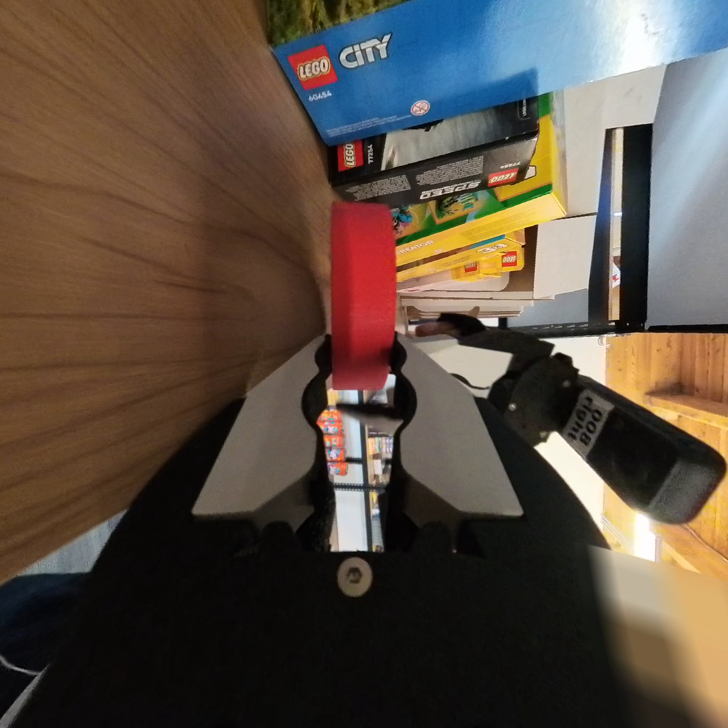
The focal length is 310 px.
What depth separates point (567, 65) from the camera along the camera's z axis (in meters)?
0.162

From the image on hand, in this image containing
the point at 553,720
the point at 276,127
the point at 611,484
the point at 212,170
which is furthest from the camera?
the point at 611,484

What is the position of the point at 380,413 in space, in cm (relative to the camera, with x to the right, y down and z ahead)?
(1.0, 3.0, 18.4)

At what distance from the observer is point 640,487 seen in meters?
0.150

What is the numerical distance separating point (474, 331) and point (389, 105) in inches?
5.71

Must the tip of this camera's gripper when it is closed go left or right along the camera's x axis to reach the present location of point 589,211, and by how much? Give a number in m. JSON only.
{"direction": "right", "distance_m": 0.299}

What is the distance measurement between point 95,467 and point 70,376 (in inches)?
0.74

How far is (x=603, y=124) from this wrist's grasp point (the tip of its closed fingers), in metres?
0.459

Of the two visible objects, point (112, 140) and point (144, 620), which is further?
point (112, 140)

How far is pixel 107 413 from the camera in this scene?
6.4 cm

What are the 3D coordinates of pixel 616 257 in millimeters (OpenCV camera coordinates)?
(714, -302, 863)

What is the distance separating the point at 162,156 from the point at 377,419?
5.92 inches

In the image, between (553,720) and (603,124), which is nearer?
(553,720)

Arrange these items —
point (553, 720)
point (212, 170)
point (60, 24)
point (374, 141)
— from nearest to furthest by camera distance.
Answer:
point (553, 720), point (60, 24), point (212, 170), point (374, 141)

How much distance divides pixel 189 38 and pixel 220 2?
0.034 metres

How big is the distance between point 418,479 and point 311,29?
194 millimetres

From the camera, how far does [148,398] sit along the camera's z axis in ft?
0.241

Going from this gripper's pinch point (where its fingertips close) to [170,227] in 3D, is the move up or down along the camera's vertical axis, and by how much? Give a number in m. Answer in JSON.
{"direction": "up", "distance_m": 0.022}

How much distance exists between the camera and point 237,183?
114mm

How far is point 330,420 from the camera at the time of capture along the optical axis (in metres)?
3.086

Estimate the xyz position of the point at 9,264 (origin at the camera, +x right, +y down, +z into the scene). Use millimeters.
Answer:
(-58, -16, 50)

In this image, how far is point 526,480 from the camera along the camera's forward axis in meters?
0.070

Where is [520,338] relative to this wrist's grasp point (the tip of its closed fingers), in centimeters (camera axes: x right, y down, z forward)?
(9.8, -0.2, 3.7)

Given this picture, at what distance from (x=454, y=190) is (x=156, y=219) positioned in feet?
0.770

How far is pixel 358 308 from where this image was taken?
11.4 centimetres

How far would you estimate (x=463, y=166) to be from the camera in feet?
0.696

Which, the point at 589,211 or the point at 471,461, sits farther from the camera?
the point at 589,211
